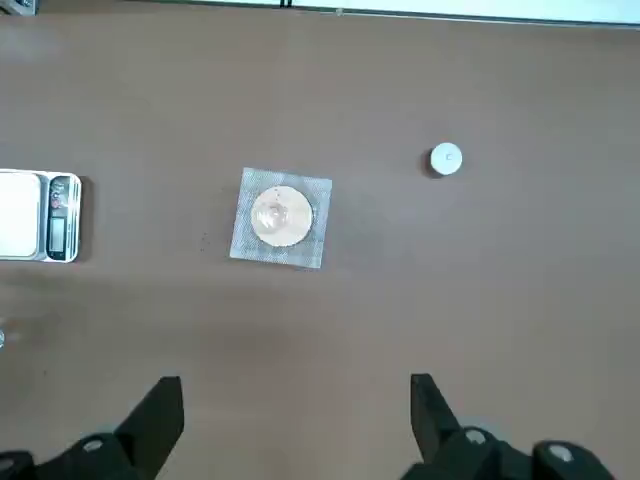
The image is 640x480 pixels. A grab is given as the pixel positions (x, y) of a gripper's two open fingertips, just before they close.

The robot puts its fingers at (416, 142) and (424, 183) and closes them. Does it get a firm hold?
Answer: No

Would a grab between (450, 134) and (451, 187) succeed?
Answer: Yes

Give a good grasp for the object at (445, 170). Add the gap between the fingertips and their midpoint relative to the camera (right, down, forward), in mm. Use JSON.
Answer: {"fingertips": [[430, 143], [452, 179]], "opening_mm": 71, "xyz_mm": [204, -136, 657]}

